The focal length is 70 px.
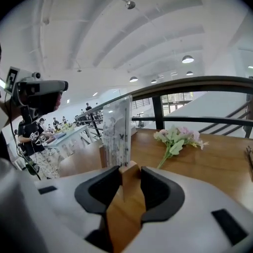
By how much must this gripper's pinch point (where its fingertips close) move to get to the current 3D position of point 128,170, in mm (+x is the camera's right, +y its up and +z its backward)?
(1, -1, 16)

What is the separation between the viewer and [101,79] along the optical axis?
458.0cm

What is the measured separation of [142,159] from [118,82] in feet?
19.52

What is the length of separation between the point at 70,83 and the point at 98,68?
2.06 metres

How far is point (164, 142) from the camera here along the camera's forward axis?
0.940 ft

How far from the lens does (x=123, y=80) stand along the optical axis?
203.24 inches

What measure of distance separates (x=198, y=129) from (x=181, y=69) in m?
5.44

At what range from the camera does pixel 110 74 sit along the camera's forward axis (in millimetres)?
4656

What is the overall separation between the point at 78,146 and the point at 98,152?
263.9cm

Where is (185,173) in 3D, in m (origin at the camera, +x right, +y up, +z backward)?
(0.165, -0.131, -0.150)

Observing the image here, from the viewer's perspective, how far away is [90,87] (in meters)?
4.60

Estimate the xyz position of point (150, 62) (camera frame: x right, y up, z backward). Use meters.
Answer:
(1.554, 4.403, -4.075)

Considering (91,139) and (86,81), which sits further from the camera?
(86,81)

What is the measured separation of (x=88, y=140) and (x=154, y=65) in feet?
19.77

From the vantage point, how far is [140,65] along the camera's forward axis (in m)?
4.41

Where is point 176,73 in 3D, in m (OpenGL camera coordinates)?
(3.619, 4.027, -4.168)

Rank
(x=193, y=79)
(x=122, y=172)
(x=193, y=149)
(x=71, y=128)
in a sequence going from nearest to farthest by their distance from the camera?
(x=122, y=172)
(x=193, y=149)
(x=193, y=79)
(x=71, y=128)

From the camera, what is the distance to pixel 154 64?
13.511ft

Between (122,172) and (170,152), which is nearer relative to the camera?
(122,172)

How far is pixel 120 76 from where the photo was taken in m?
4.96

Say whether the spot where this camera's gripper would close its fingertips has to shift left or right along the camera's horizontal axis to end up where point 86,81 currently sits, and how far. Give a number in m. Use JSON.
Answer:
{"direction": "left", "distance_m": 2.666}

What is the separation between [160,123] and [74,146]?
9.898 feet

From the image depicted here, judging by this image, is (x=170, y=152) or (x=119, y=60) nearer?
(x=170, y=152)

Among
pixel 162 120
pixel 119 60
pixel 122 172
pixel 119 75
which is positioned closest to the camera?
pixel 122 172

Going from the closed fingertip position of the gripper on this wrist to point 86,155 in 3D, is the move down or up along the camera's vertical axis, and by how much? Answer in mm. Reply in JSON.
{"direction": "down", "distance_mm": 117}

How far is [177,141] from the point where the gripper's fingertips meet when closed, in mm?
228

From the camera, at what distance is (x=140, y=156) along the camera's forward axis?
0.28m
